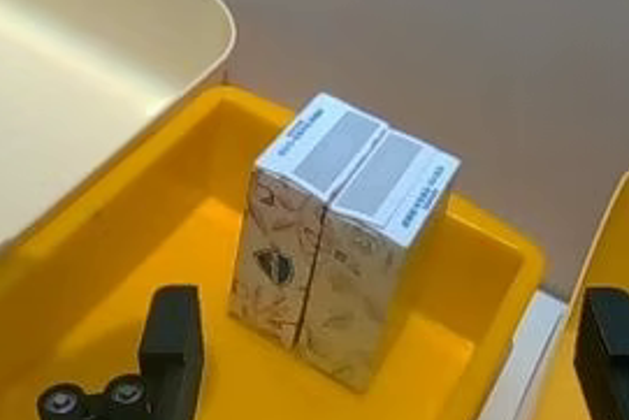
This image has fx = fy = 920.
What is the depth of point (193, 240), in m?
0.457
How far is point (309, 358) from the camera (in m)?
0.411
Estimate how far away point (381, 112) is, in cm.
48.2
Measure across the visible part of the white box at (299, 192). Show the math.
True span ≈ 11.1 cm
Opposite edges: (245, 321), (340, 99)
Apparent span = √((340 − 245)² + (321 − 99)²) = 241 px
